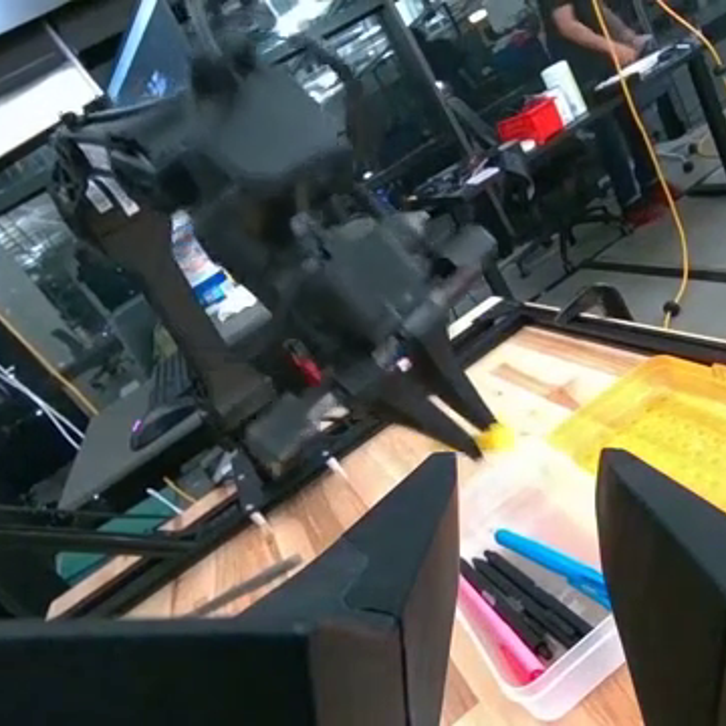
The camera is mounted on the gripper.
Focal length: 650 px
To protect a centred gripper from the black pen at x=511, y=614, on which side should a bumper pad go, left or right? Right
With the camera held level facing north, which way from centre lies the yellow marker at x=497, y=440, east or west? East
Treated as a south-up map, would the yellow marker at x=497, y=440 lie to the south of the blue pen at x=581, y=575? Yes
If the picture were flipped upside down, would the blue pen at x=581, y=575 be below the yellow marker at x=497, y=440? No
